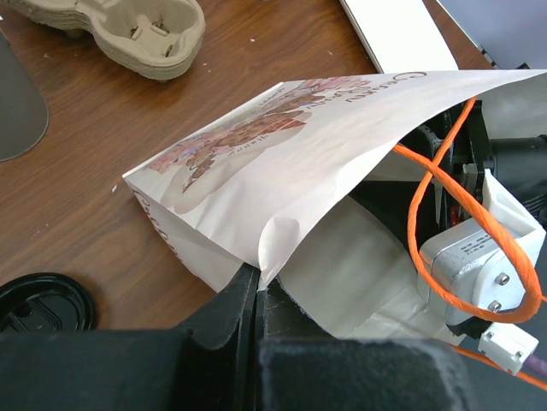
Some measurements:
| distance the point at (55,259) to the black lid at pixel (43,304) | 4.6 centimeters. |
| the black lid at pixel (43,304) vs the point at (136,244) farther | The point at (136,244). |
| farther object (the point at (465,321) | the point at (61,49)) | The point at (61,49). |
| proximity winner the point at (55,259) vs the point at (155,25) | The point at (55,259). |
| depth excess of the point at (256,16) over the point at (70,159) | 12.0 centimeters. |
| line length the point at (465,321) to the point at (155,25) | 43.6 centimeters. |
